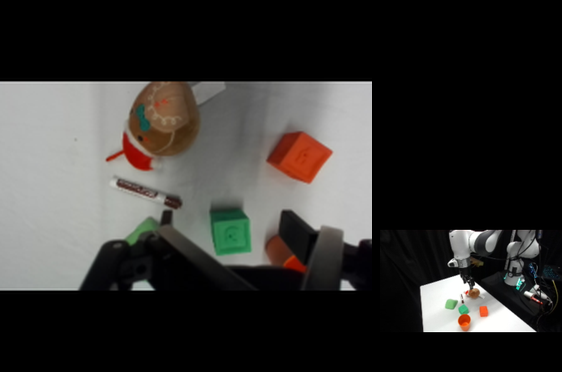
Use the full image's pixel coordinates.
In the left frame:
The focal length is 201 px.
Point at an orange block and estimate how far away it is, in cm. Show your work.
Pixel: (299, 156)
Edge pixels: (277, 142), (320, 170)
Size in the image = sqrt((320 - 277)^2 + (170 - 142)^2) = 51 px
Actual size ≈ 7.7 cm
Distance from the camera = focal length * actual size / size in the image = 201 * 7.7 / 51 = 30.3 cm
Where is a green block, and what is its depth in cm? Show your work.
Pixel: (229, 229)
Edge pixels: (214, 234), (250, 230)
Size in the image = sqrt((250 - 214)^2 + (234 - 230)^2) = 36 px
Actual size ≈ 5.8 cm
Distance from the camera = focal length * actual size / size in the image = 201 * 5.8 / 36 = 32.4 cm
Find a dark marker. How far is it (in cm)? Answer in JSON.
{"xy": [146, 191], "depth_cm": 34.6}
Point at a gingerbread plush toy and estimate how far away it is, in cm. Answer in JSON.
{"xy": [163, 118], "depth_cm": 25.3}
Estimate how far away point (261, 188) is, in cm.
35.6
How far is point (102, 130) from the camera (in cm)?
33.5
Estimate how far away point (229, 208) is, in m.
0.363
